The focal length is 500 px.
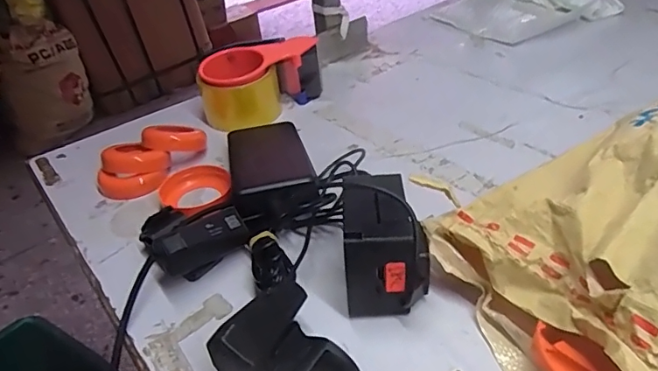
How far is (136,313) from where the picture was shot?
366mm

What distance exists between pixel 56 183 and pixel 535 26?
0.67m

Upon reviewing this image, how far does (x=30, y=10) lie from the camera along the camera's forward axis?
2.19m

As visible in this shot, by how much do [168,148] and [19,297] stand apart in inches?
53.11

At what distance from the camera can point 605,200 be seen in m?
0.30

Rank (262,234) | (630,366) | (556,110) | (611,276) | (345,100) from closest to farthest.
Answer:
(630,366), (611,276), (262,234), (556,110), (345,100)

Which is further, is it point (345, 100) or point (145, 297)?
point (345, 100)

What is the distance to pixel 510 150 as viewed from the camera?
50.7cm

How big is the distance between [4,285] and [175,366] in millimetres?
1570

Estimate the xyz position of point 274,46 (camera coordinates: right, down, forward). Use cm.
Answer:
(-6.5, -16.5, 59.1)

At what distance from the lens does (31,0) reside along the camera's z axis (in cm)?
221.8

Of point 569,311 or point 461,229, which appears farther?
point 461,229

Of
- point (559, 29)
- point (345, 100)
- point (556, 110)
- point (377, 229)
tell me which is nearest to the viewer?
point (377, 229)

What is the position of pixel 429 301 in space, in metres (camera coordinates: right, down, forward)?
(0.072, 0.083, 0.357)

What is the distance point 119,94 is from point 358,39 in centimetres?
204.9

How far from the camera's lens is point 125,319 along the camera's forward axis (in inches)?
14.14

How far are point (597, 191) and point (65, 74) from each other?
2436mm

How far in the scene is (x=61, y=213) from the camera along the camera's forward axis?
49.0cm

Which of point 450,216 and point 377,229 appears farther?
point 450,216

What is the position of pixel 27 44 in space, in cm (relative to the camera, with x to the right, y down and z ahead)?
(-130.5, -61.2, 215.3)

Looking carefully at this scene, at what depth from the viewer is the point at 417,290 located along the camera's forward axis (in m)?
0.35

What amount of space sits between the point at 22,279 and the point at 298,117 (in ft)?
4.66

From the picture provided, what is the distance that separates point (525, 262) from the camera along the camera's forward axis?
313 mm
